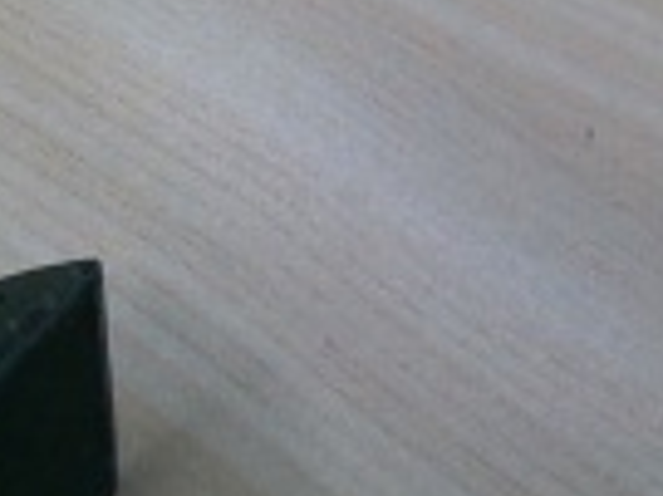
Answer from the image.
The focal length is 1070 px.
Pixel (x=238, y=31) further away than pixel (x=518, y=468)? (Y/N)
Y

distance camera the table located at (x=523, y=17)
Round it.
Maybe 13 centimetres.

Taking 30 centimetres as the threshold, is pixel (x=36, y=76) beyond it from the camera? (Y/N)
N

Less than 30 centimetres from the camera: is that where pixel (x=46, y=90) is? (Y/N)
Y

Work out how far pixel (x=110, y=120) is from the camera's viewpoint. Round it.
I'd estimate 12 centimetres.

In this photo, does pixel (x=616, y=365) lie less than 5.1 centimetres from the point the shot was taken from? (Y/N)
N

